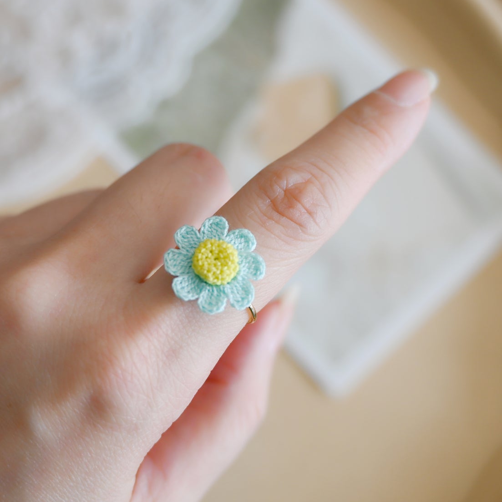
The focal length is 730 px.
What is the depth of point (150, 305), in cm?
15.6
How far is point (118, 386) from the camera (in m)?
0.153
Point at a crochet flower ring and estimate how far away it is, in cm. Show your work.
Position in the image: (214, 266)
Opposite edges: (174, 237), (255, 292)
Size in pixels = √((255 − 174)² + (292 − 237)²) = 98 px
Physical size ≈ 2.1 cm
Distance = focal length × physical size ÷ size in pixels = 730 × 2.1 ÷ 98 = 15.6 cm
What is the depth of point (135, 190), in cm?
17.6
